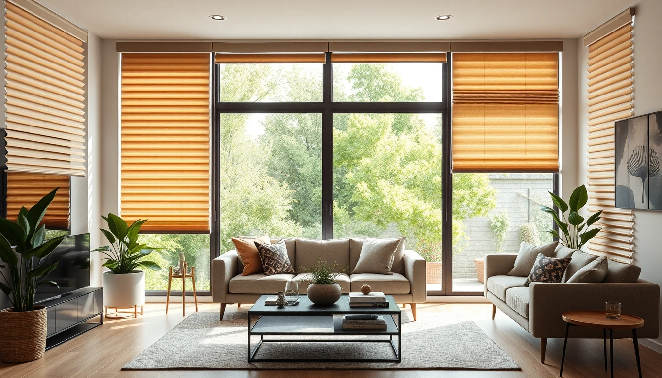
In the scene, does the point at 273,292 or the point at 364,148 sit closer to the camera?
the point at 273,292

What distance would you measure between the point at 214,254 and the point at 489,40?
392cm

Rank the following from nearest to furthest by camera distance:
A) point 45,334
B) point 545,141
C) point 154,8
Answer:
point 45,334
point 154,8
point 545,141

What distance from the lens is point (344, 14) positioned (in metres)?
4.78

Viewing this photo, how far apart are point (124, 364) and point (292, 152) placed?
2916mm

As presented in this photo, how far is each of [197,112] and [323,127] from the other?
1433mm

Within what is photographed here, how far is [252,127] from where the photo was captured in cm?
575

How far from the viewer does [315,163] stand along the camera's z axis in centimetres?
576

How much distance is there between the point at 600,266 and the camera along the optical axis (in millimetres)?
3730

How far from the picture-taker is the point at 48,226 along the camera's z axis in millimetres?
4320

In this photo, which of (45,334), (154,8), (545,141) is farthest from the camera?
(545,141)

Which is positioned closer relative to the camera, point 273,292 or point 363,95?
point 273,292

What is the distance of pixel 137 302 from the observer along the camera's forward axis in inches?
195

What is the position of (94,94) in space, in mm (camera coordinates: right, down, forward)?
(-2562, -1027, 5434)

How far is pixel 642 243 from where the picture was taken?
4324 millimetres

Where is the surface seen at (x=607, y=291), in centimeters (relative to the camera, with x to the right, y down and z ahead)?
(197, 73, 357)

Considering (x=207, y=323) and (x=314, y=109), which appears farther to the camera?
(x=314, y=109)

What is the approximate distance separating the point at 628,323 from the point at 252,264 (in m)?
3.24

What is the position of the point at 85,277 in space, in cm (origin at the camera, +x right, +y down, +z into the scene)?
(-235, 85, 480)

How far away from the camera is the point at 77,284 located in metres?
4.66

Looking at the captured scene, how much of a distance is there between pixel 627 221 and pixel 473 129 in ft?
6.01

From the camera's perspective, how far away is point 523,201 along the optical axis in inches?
225

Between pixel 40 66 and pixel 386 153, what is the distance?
3501 mm
